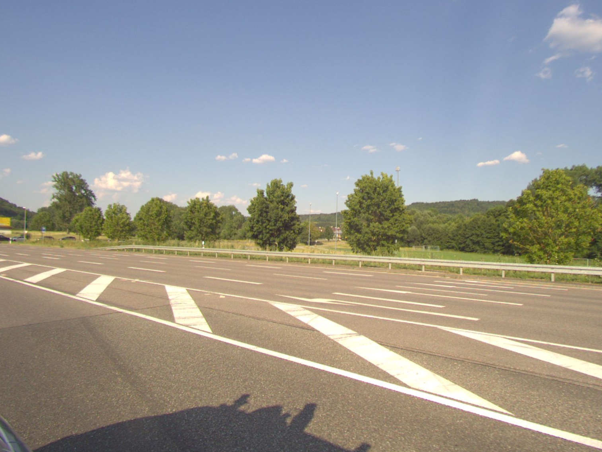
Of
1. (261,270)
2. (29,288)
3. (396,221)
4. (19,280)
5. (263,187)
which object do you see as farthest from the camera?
(263,187)

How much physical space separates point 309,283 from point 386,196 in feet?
90.6

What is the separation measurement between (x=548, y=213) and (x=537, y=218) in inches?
44.6

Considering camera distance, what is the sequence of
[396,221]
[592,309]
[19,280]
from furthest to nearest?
1. [396,221]
2. [19,280]
3. [592,309]

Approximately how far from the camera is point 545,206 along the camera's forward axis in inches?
1101

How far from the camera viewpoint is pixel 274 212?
45.5 m

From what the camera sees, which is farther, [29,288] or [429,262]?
[429,262]

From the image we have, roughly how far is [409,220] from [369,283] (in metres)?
25.8

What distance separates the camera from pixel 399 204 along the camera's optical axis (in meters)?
37.7

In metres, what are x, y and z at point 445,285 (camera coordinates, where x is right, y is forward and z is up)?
(4.57, 12.37, -1.82)

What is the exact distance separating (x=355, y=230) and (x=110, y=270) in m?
28.7

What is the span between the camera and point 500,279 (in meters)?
16.0

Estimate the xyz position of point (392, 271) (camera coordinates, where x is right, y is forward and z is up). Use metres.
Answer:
(4.22, 18.23, -2.06)

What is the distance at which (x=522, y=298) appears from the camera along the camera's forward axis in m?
9.60

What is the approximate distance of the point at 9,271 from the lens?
12173mm

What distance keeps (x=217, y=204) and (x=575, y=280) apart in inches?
1991

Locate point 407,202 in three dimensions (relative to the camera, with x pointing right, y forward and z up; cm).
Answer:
(1039, 3832, 219)

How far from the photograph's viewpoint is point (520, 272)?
18037 mm

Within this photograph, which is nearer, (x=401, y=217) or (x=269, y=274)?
(x=269, y=274)

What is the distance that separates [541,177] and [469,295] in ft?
73.0

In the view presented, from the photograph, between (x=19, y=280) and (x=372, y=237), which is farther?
(x=372, y=237)

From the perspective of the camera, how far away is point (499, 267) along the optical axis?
65.2ft

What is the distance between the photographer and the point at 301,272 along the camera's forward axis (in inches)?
615
